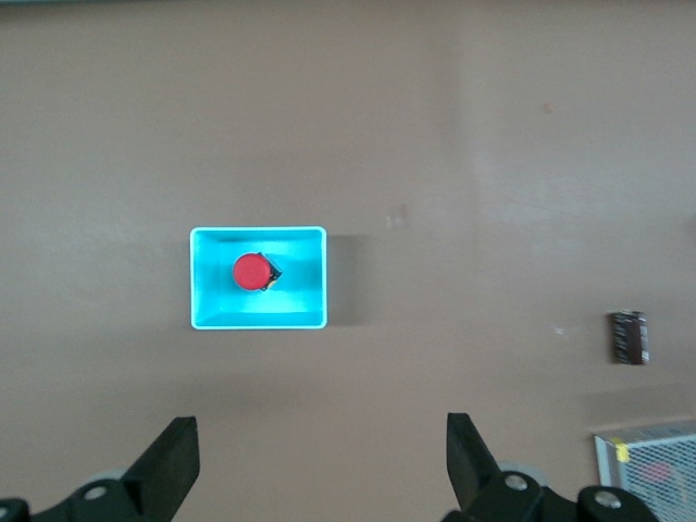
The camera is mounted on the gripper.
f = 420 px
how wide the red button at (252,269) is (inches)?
1.5 inches

